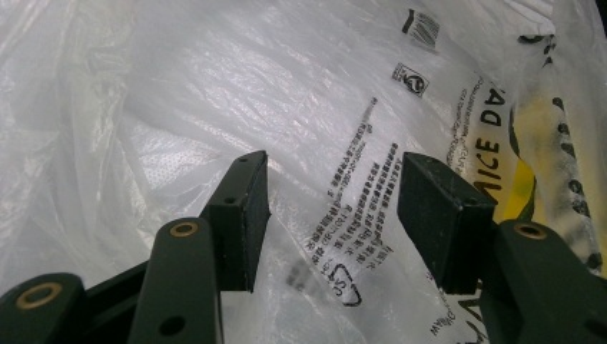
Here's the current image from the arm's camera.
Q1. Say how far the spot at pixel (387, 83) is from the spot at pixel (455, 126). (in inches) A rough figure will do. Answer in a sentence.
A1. distance from the spot at pixel (387, 83) to the spot at pixel (455, 126) is roughly 2 in

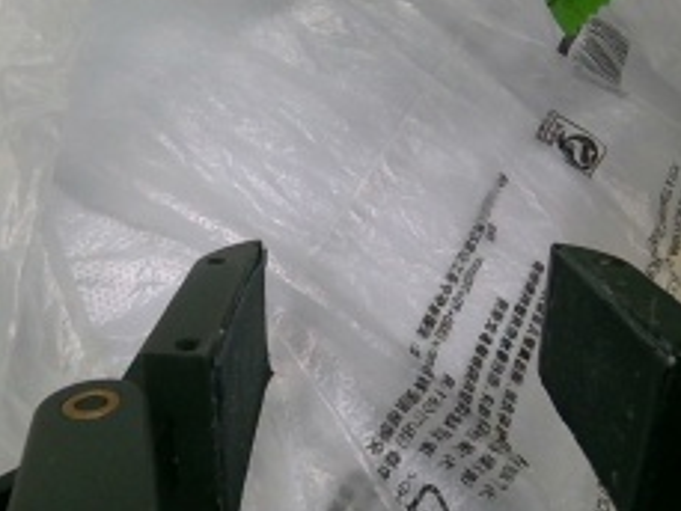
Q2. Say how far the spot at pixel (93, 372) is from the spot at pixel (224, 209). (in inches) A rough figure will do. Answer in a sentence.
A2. distance from the spot at pixel (93, 372) to the spot at pixel (224, 209) is roughly 2 in

